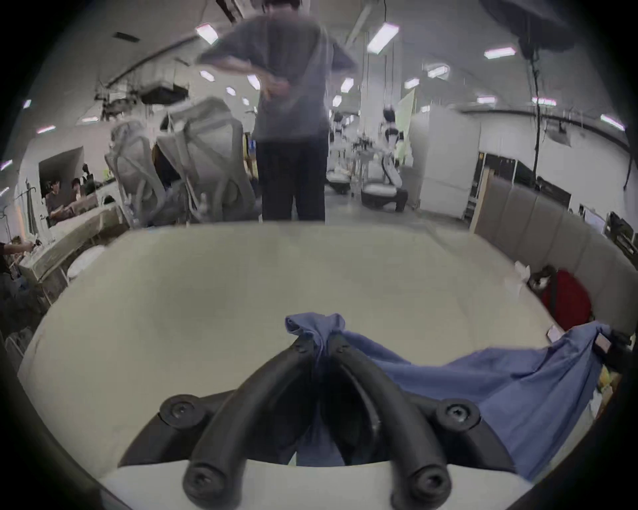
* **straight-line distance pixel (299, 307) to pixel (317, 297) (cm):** 5.1
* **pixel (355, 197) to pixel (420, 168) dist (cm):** 128.1
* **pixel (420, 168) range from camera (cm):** 257.0
